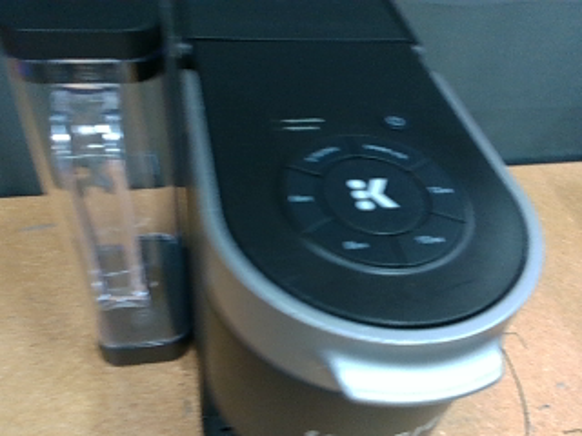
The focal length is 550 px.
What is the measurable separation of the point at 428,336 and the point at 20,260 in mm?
467

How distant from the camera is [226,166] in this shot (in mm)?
201

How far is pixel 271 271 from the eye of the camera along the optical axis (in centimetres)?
17.1

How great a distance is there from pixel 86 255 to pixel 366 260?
0.18m

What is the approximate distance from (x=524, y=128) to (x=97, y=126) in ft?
1.95

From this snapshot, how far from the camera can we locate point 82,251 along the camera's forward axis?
0.30 metres

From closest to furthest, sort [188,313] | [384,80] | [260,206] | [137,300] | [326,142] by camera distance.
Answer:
[260,206]
[326,142]
[384,80]
[137,300]
[188,313]

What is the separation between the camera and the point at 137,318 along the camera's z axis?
17.02 inches

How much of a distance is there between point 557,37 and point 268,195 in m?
0.57

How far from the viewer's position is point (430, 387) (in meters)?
0.17

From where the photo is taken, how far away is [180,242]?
0.38 m

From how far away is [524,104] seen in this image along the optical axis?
0.69m

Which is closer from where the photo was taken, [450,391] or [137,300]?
[450,391]

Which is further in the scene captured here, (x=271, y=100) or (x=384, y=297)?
(x=271, y=100)

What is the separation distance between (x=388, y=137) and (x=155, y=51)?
125 mm

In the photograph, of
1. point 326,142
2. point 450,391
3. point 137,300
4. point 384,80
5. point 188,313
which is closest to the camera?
point 450,391

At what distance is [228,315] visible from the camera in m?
0.19

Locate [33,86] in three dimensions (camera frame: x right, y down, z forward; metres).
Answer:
(-0.127, -0.062, 0.267)

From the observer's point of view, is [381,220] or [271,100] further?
[271,100]

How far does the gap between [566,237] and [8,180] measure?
60.6cm

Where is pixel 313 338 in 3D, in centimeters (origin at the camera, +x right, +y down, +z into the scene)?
(0.4, 3.6, 16.6)

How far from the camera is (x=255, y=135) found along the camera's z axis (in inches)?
8.44

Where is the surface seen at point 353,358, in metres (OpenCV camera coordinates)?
(0.016, 0.042, 0.165)
